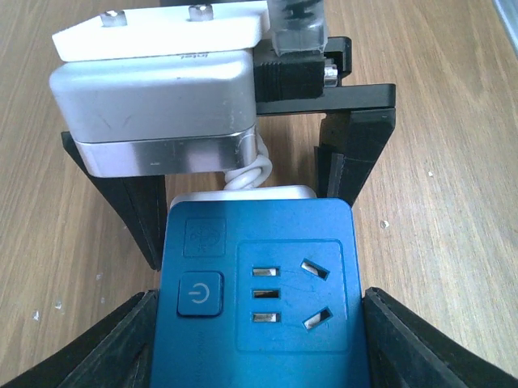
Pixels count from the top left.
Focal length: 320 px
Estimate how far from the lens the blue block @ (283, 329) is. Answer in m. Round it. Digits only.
0.09
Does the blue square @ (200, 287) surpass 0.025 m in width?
no
